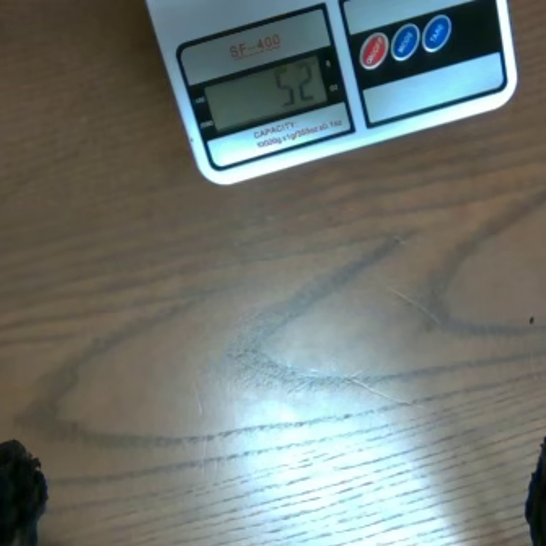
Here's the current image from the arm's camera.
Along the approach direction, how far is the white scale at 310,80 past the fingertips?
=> 18.1 cm more.
